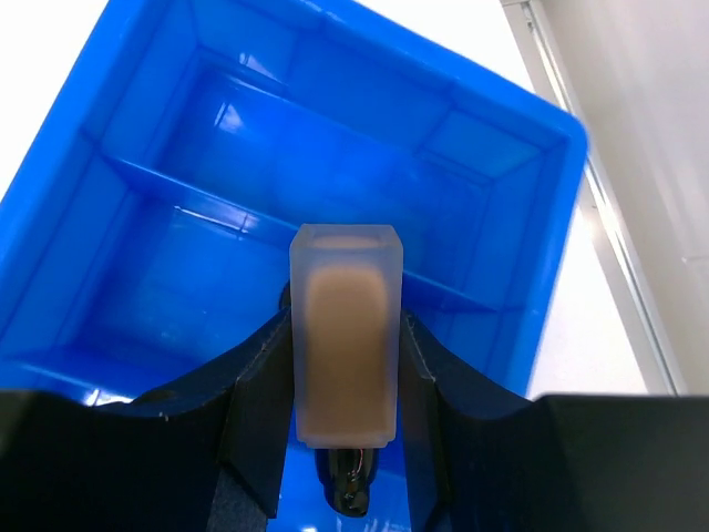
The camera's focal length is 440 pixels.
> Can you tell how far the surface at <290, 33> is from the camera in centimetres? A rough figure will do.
19
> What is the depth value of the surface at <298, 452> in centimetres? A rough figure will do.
22
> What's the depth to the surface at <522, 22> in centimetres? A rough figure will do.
31
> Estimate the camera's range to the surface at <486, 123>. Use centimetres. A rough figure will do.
21
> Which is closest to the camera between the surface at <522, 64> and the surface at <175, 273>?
surface at <175, 273>
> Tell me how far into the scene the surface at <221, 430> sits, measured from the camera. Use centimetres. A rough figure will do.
7
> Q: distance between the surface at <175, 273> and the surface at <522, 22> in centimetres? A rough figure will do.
29
